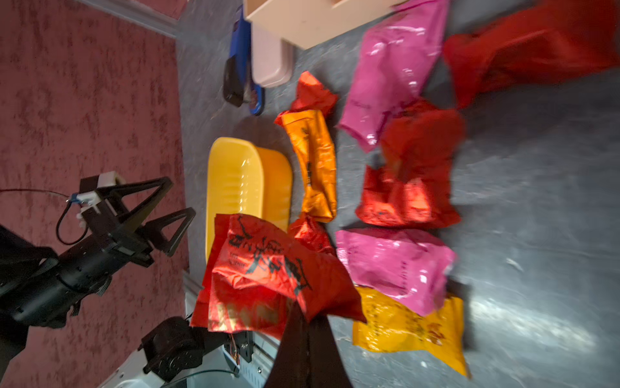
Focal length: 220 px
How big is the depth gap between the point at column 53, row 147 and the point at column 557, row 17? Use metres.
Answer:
~0.393 meters
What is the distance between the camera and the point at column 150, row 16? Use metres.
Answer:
~0.632 meters
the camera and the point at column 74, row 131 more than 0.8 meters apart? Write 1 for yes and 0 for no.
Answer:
0
